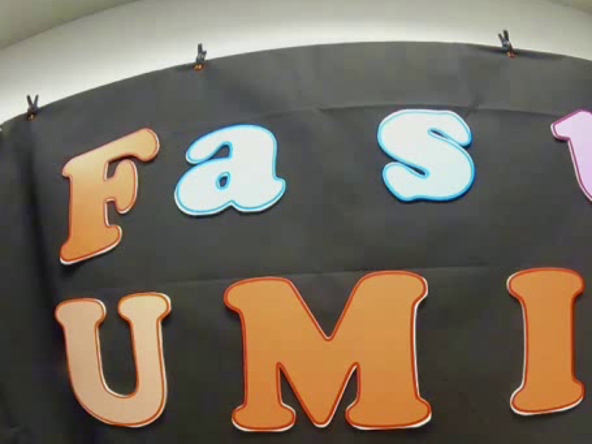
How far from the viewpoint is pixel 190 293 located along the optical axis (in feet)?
2.60

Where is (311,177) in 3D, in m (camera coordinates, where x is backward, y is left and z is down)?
(-0.822, -0.030, -0.101)

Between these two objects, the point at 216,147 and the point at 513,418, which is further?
the point at 216,147

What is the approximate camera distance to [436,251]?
70.6 centimetres

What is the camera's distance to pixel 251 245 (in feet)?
2.63

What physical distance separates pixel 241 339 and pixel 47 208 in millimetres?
683

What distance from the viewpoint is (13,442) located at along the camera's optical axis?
0.75 m

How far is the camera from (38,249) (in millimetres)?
962

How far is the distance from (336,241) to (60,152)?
828 mm

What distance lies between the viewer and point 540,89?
804 mm

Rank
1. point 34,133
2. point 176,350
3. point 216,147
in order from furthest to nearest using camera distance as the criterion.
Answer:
point 34,133
point 216,147
point 176,350

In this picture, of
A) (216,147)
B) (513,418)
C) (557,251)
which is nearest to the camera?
(513,418)

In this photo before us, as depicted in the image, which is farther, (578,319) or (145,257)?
(145,257)

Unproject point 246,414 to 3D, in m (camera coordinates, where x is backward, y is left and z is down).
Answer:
(-0.669, 0.095, 0.389)

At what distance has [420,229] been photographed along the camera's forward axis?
72.7cm

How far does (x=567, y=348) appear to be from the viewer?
0.59m

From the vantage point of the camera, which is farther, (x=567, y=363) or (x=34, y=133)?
(x=34, y=133)

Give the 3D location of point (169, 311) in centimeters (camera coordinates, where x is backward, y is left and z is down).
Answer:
(-79.1, 25.7, 19.5)

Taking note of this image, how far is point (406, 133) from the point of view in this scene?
80.3cm

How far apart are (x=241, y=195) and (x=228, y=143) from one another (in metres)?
0.16

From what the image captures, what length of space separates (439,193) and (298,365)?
0.44 m

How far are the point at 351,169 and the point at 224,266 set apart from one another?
326mm

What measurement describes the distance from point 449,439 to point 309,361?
11.62 inches
